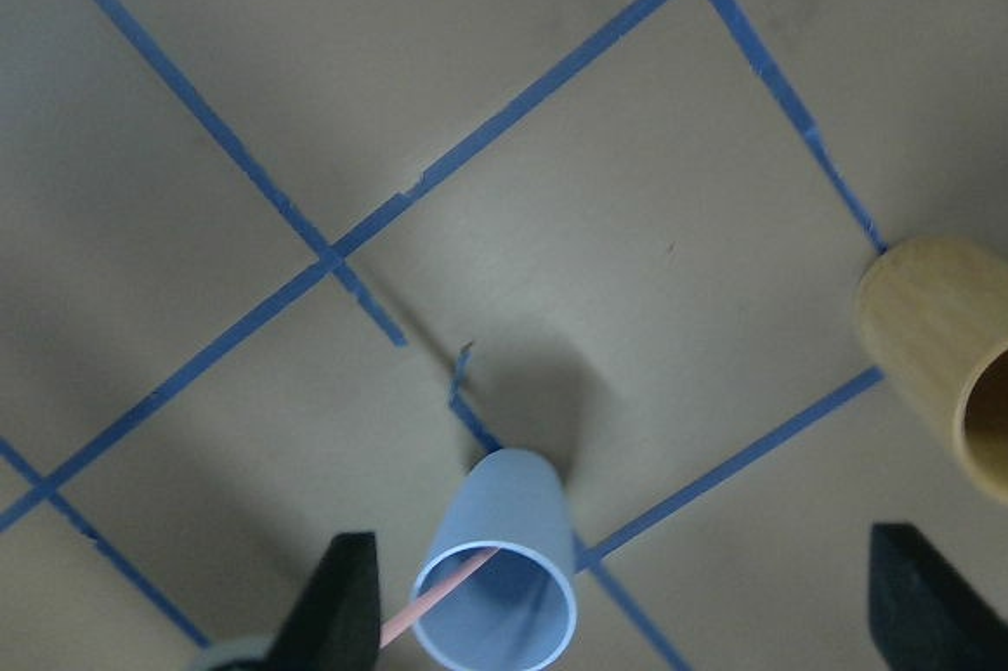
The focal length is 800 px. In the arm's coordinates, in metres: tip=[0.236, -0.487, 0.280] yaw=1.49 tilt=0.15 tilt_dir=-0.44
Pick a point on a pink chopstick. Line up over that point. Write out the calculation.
Pink chopstick: pixel (438, 593)
Where the gripper would land: (608, 239)
Error right in the picture ≈ -0.083 m
Error up in the picture ≈ -0.150 m
Picture right, in the arm's axes = (cos(yaw), sin(yaw)) = (cos(1.49), sin(1.49)) = (0.081, 0.997)
Picture up, in the arm's axes = (-sin(yaw), cos(yaw)) = (-0.997, 0.081)
Move = error right × picture right + error up × picture up = -0.083 × (0.081, 0.997) + (-0.150) × (-0.997, 0.081) = (0.143, -0.095) m
Target = tip + move = (0.236, -0.487) + (0.143, -0.095) = (0.379, -0.582) m
Distance to move = √(0.143² + (-0.095)²) = 0.172 m
Lined up before moving (within 0.02 m)? 0.172 ≥ 0.02, so no
